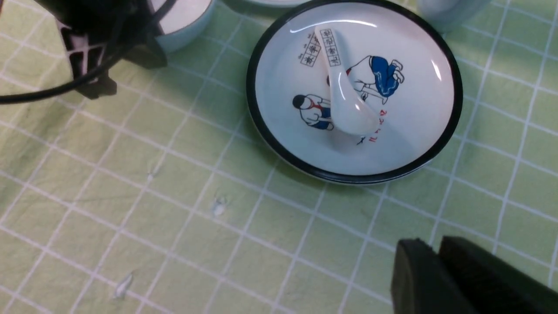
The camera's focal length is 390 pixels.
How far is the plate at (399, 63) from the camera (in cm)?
33.9
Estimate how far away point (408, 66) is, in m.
0.371
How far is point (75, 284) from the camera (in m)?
0.317
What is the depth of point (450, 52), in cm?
35.8
